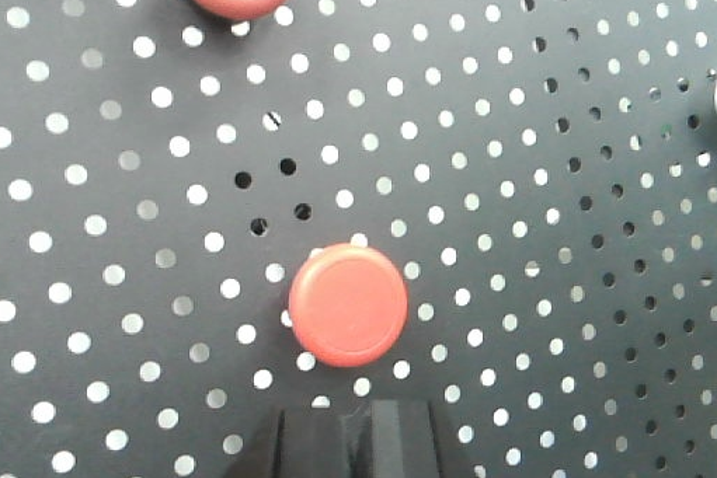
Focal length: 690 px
Test: the red button width greater than 9cm? Answer yes or no.
Answer:
No.
In the actual world, the pegboard is how far from the red button in cm? Round it. Digits only.
Answer:
8
